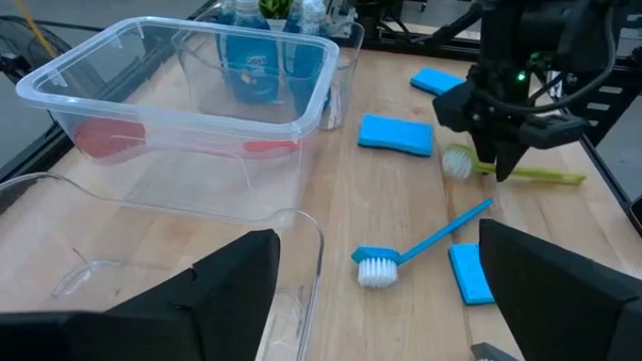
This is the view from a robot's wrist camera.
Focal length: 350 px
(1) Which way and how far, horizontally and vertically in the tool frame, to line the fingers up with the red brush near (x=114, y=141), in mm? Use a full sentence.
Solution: Aligning the claw with the red brush near (x=114, y=141) in gripper coordinates takes 222 millimeters to the left and 24 millimeters down.
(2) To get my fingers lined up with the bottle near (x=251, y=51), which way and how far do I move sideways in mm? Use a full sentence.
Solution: The horizontal offset in the image from the tool tip to the bottle near (x=251, y=51) is 127 millimeters to the left.
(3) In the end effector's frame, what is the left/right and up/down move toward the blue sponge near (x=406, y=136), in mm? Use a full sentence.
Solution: In the end effector's frame, pointing the fingers straight at the blue sponge near (x=406, y=136) calls for a shift of 78 millimeters to the right and 64 millimeters down.
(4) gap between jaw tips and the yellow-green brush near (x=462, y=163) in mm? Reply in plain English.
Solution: Distance from the fingertips to the yellow-green brush near (x=462, y=163): 366 millimeters.
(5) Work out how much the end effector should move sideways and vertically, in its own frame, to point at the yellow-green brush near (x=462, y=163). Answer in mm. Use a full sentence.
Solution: To line the gripper up with the yellow-green brush near (x=462, y=163) in its own frame, it should move 142 millimeters to the right and 84 millimeters down.
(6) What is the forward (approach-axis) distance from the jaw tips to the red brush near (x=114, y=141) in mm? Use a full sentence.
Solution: The along-axis distance from the fingertips to the red brush near (x=114, y=141) works out to 209 millimeters.
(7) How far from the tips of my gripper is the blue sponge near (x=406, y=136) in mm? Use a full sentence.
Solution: The distance separating the blue sponge near (x=406, y=136) from the fingertips is 400 millimeters.
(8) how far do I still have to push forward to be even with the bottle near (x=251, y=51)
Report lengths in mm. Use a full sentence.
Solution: Depth-wise, along the approach, the bottle near (x=251, y=51) lies in front of the fingers by 361 millimeters.
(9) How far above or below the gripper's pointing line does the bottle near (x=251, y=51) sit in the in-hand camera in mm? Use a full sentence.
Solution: In the eye-in-hand camera, the up/down gap between the gripper's aim and the bottle near (x=251, y=51) is 52 millimeters up.
